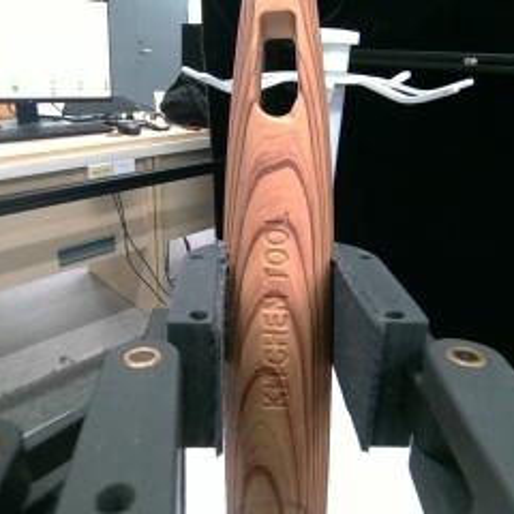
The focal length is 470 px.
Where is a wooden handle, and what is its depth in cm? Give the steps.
Location: (277, 230)
Edges: (230, 257), (330, 257)
Apparent span = 330 - 230 = 100 px
Actual span: about 2.1 cm
Depth = focal length * actual span / apparent span = 470 * 2.1 / 100 = 9.9 cm
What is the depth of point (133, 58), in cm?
497.4
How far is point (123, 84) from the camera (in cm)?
499.1
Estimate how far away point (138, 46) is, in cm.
494.5
